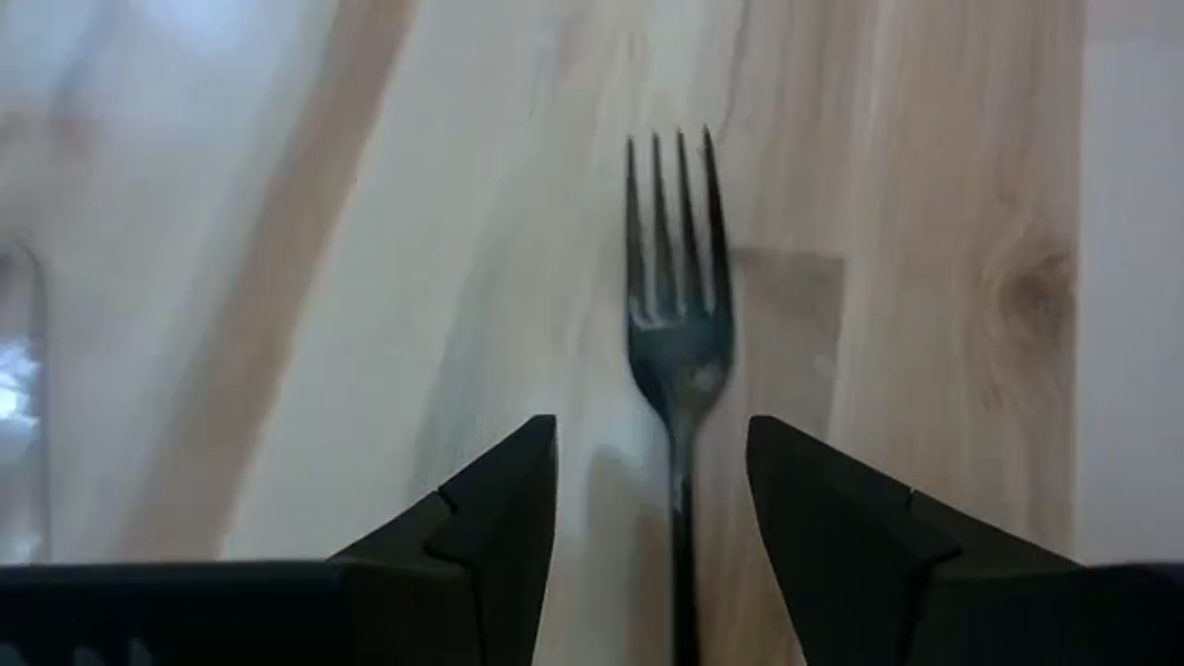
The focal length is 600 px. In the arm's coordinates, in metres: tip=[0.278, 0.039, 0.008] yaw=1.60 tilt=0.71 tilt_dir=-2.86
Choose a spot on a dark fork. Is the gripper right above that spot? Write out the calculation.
Dark fork: at (676, 333)
Going straight down, the gripper lands at: (667, 459)
Error right in the picture ≈ 0.003 m
Error up in the picture ≈ 0.029 m
Picture right, in the arm's axes = (cos(yaw), sin(yaw)) = (cos(1.60), sin(1.60)) = (-0.029, 1.000)
Picture up, in the arm's axes = (-sin(yaw), cos(yaw)) = (-1.000, -0.029)
Move = error right · picture right + error up · picture up = 0.003 · (-0.029, 1.000) + 0.029 · (-1.000, -0.029) = (-0.029, 0.002) m
Target = tip + move = (0.278, 0.039) + (-0.029, 0.002) = (0.249, 0.041) m
Distance to move = √((-0.029)² + 0.002²) = 0.029 m
Lined up (within 0.02 m)? 0.029 ≥ 0.02, so no
